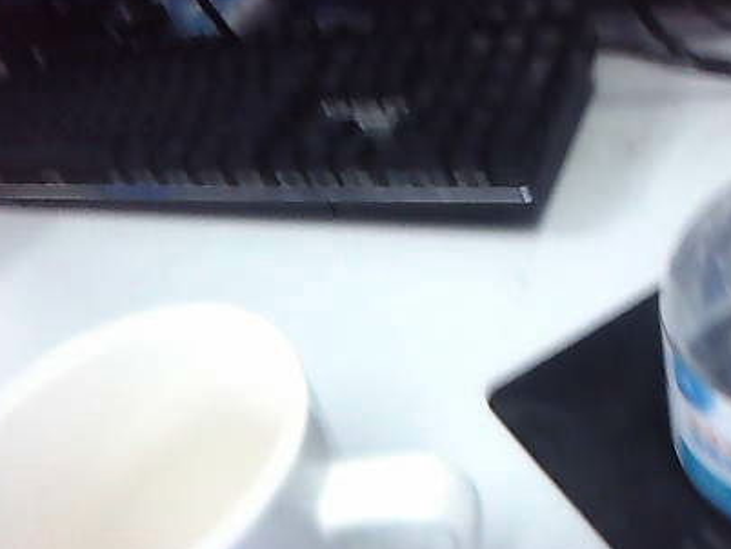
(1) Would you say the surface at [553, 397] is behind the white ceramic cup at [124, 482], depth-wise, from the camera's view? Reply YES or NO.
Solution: YES
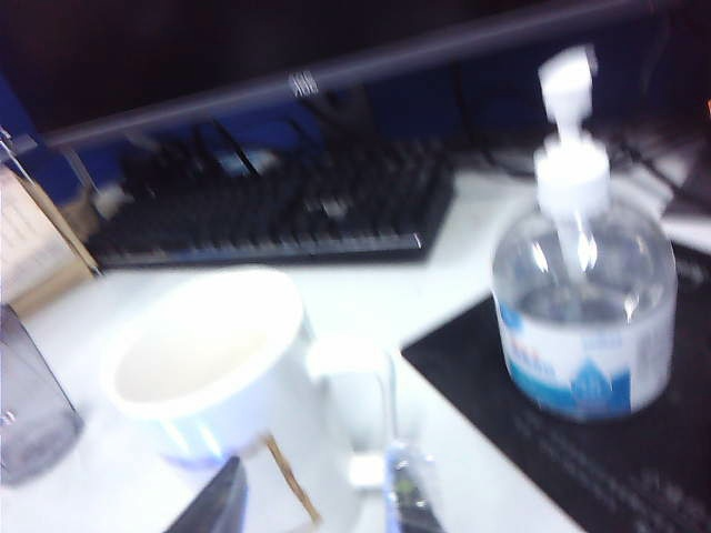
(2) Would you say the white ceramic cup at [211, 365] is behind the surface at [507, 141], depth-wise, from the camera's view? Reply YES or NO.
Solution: NO
